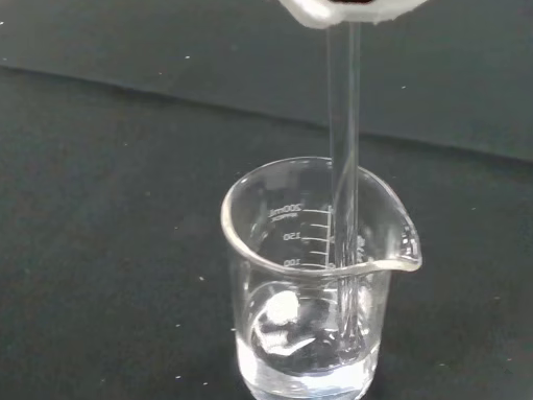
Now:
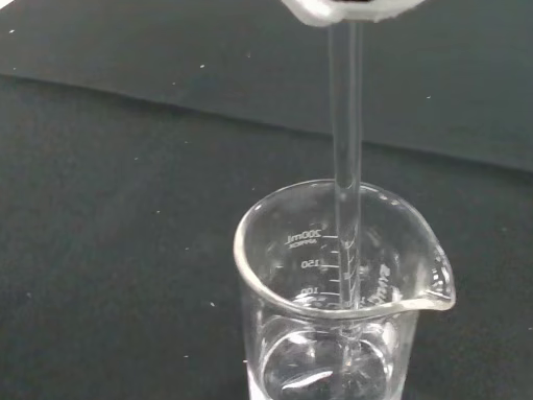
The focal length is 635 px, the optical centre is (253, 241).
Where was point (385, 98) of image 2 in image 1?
[364, 88]
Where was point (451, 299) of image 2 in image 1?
[418, 261]
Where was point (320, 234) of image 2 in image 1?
[301, 208]
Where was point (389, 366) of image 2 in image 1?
[365, 324]
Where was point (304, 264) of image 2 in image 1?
[286, 237]
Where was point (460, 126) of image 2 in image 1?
[434, 115]
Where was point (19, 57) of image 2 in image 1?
[10, 48]
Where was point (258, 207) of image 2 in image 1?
[244, 180]
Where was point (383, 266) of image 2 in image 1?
[359, 237]
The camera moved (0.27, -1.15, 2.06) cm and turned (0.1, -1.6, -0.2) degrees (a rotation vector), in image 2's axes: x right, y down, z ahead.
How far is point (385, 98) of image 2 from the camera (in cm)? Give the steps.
Match in image 1: (364, 88)
Lens distortion: small
Corrected for the turn = (364, 88) rotated by (-0.1, 1.6, 0.2) degrees = (383, 89)
Parallax in y = 89 - 98 = -9 px, too small to triangulate
Estimated depth ≈ 44.9 cm
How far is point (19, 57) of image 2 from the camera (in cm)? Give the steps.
Match in image 1: (10, 48)
Lens distortion: small
Corrected for the turn = (10, 48) rotated by (-0.1, 1.6, 0.2) degrees = (31, 50)
Parallax in x = 31 - 19 = 12 px
Pixels from centre = 31 - 253 = -222 px
Depth = (focal length × move right - pixels from centre × move ahead) / parallax = (635 × 0.27 - (-222) × 2.06) / 12 = (171.45 - (-457.32)) / 12 = 628.77 / 12 = 52.4 cm
